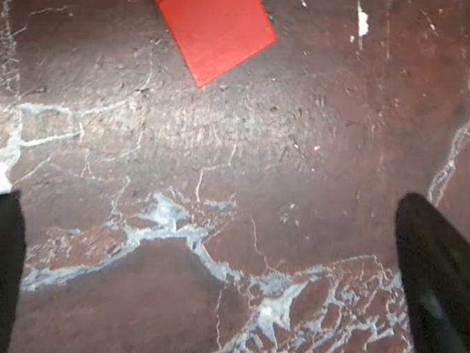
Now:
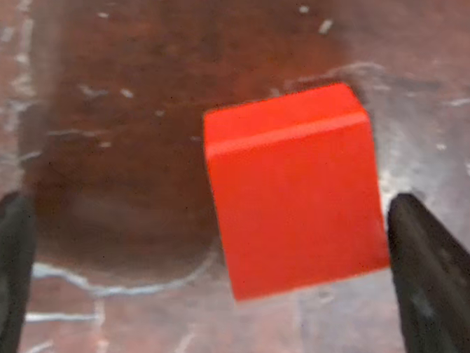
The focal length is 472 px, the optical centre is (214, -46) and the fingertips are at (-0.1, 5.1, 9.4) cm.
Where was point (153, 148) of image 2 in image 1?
[103, 11]
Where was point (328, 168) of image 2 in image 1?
out of view
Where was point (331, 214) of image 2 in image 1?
[233, 21]
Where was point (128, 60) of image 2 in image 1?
out of view
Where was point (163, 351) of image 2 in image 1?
[126, 146]
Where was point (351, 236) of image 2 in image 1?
[246, 32]
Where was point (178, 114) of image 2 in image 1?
out of view
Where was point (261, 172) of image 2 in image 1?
[191, 6]
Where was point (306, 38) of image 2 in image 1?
out of view
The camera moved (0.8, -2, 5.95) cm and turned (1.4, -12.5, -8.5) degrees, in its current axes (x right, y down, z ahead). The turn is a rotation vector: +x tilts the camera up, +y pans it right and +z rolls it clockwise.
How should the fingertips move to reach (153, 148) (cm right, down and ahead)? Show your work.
Same point in image 1: (103, 11)
Lens distortion: small
Without the rotation = (103, 11) rotated by (-1.4, 12.5, 8.5) degrees = (200, 12)
Shift in y = 12 − 148 = -136 px
Pixels from centre = 12 − (-46) = 58 px
Depth = (focal length × move down − pixels from centre × move ahead) ÷ shift = (472 × (-2) − 58 × 5.95) ÷ (-136) = (-944 − 345.1) ÷ (-136) = -1289.1 ÷ (-136) = 9.5 cm
Right of the camera ≈ -1.2 cm
Down from the camera ≈ 3.6 cm
From the fingertips = (right, down, depth) − fingertips = (-1.2, 3.6, 9.5) − (-0.1, 5.1, 9.4) = (-1.1, -1.5, 0.1) cm
Between the fingers? maybe
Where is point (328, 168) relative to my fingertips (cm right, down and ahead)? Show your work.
Same point in image 1: out of view, so can't triangulate
Depth ≈ 8.5 cm
Right of the camera ≈ 2.1 cm
Down from the camera ≈ 3.6 cm
From the fingertips = (right, down, depth) − fingertips = (2.1, 3.6, 8.5) − (-0.1, 5.1, 9.4) = (2.2, -1.5, -0.9) cm
Between the fingers? maybe
